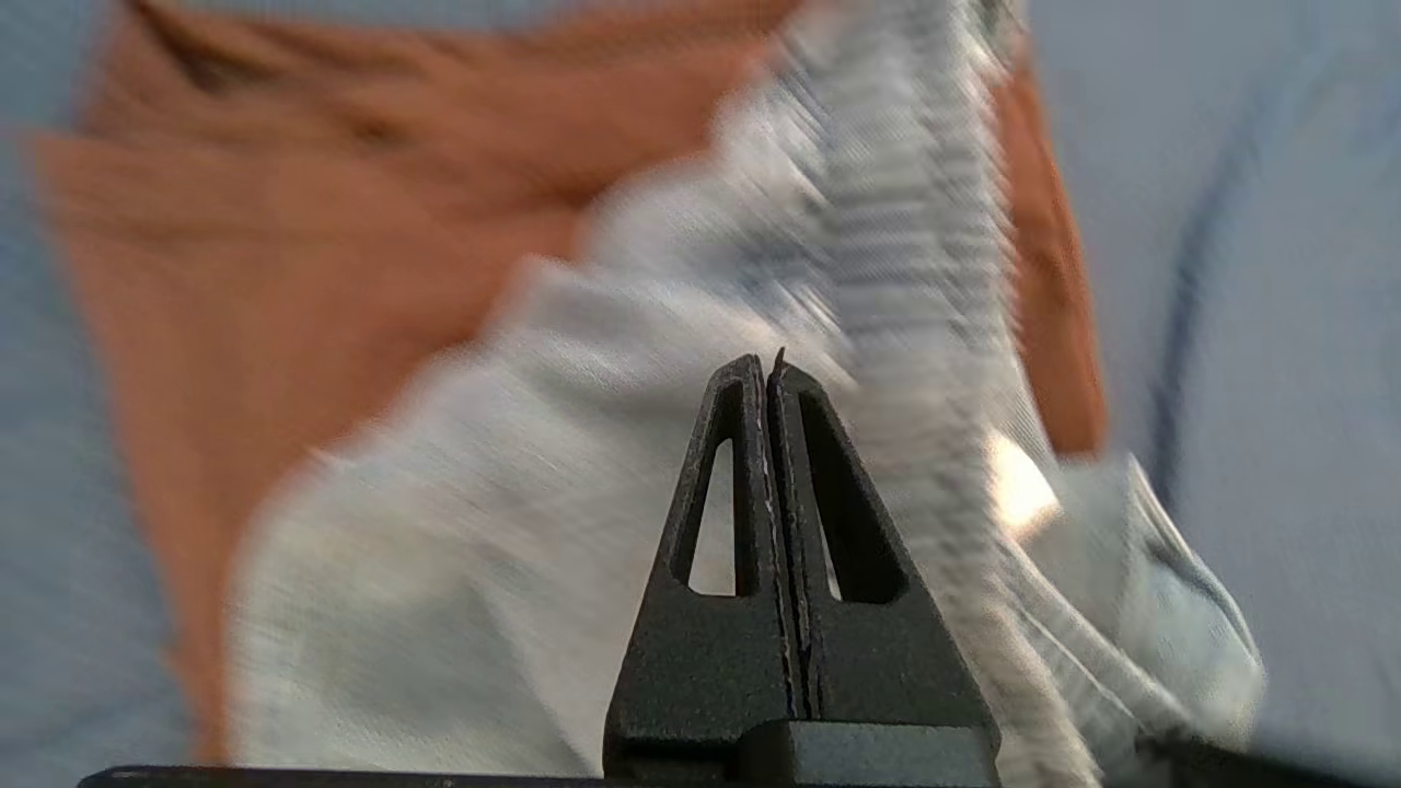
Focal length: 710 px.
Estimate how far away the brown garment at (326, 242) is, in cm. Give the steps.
True size ≈ 11.8 cm
Edges: (100, 63), (454, 343)
Apparent size = √((454 − 100)² + (343 − 63)²) = 451 px
Distance from the camera = focal length × true size / apparent size = 710 × 11.8 / 451 = 18.6 cm
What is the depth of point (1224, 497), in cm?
30.9
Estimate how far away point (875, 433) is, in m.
0.148
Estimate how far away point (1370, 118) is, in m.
0.374
